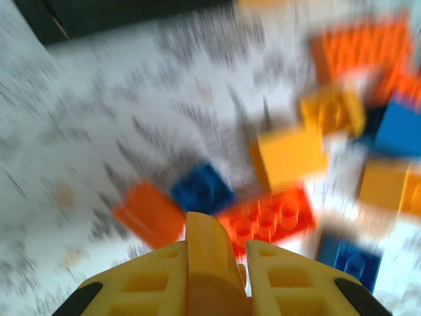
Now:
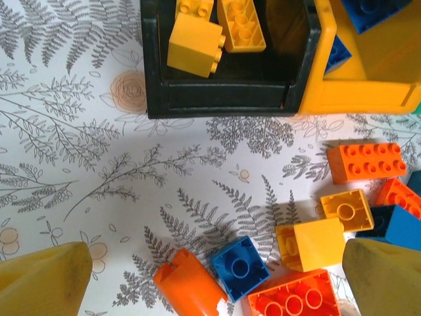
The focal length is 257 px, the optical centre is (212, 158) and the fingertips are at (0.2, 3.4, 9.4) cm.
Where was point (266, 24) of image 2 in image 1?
out of view
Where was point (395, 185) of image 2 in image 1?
[398, 71]
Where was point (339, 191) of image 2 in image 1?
[321, 90]
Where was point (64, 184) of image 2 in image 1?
[14, 135]
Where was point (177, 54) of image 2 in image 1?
out of view
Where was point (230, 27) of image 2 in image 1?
out of view
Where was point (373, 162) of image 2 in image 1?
[362, 50]
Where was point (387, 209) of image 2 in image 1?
[382, 102]
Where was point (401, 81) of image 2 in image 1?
out of view
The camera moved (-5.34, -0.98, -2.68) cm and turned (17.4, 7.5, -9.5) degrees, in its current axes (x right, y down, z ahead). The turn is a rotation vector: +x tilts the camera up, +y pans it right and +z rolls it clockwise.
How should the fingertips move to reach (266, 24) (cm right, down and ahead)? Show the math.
In image 1: out of view, so can't triangulate
Depth ≈ 23.3 cm
Right of the camera ≈ 4.9 cm
Down from the camera ≈ -12.3 cm
From the fingertips = (right, down, depth) - fingertips = (4.9, -12.3, 23.3) - (0.2, 3.4, 9.4) = (4.7, -15.7, 13.9) cm
Between the fingers? no
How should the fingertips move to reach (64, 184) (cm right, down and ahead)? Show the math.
In image 1: (14, 135)
Lens distortion: small
With the camera's turn undone = (14, 135) rotated by (-17.4, -7.5, 9.5) degrees = (-45, 176)
Parallax in x = -45 - 64 = -109 px
Pixels from centre = -45 - 212 = -257 px
Depth = (focal length * move right - pixels from centre * move ahead) / parallax = (257 * (-5.34) - (-257) * (-2.68)) / (-109) = (-1372.38 - 688.76) / (-109) = -2061.14 / (-109) = 18.9 cm
Right of the camera = (x - centre x) * depth / focal length = (64 - 212) * 18.9 / 257 = -10.9 cm
Down from the camera = (y - centre y) * depth / focal length = (184 - 158) * 18.9 / 257 = 1.9 cm
From the fingertips = (right, down, depth) - fingertips = (-10.9, 1.9, 18.9) - (0.2, 3.4, 9.4) = (-11.1, -1.5, 9.5) cm
Between the fingers? no
